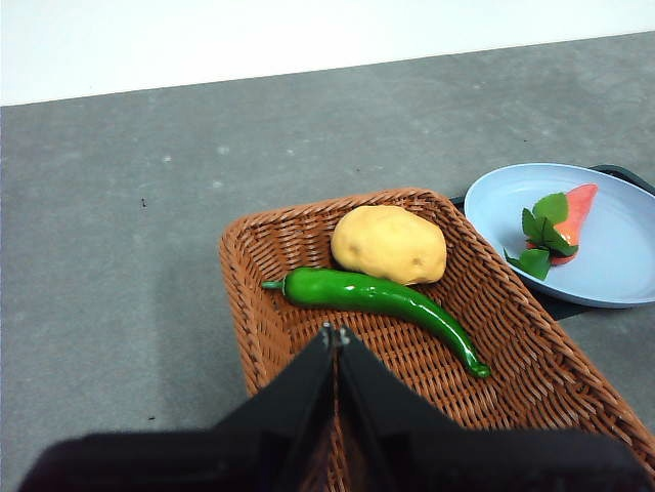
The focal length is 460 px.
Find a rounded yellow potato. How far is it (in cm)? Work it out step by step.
Position in the image: (385, 241)
Opposite edges: (336, 228), (445, 257)
Size in the image = sqrt((445 - 336)^2 + (257 - 228)^2) = 113 px
Actual size: about 8.8 cm
Distance = focal length * actual size / size in the image = 460 * 8.8 / 113 = 35.8 cm
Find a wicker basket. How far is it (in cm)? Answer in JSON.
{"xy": [544, 384], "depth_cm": 28.9}
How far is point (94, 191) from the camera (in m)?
0.503
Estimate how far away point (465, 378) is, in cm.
32.7
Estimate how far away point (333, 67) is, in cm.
76.5
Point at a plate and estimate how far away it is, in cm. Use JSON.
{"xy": [610, 274], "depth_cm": 41.7}
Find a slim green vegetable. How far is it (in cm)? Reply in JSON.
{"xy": [308, 287], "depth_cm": 35.2}
